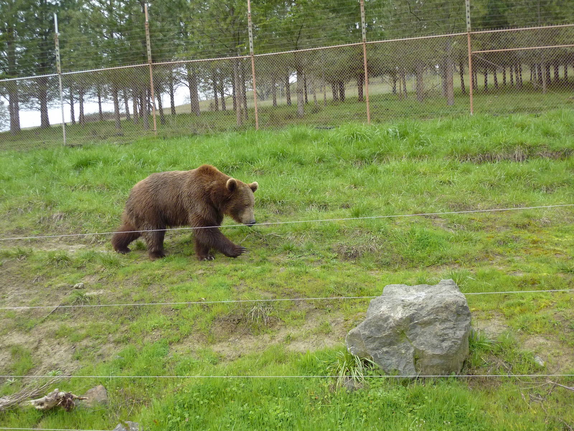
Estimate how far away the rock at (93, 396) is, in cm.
418.0
